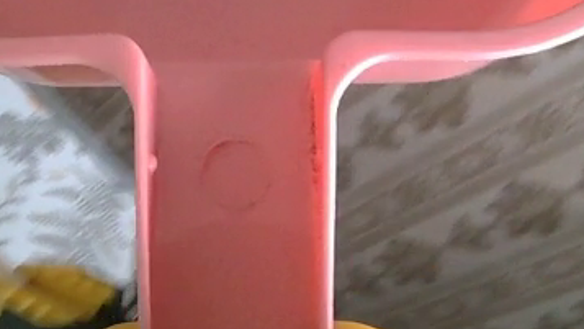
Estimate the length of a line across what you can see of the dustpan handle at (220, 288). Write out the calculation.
Real size ≈ 2.3 cm
Endpoints: (141, 289), (329, 287)
Size in the image = sqrt((329 - 141)^2 + (289 - 287)^2) = 188 px
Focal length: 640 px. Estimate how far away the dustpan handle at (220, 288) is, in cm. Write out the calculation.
Depth = focal length * real size / size in the image = 640 * 2.3 / 188 = 7.8 cm
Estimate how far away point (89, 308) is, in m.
0.351
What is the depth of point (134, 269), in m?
0.629
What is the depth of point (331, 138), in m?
0.080
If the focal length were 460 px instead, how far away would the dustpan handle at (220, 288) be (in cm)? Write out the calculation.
Depth = focal length * real size / size in the image = 460 * 2.3 / 188 = 5.6 cm
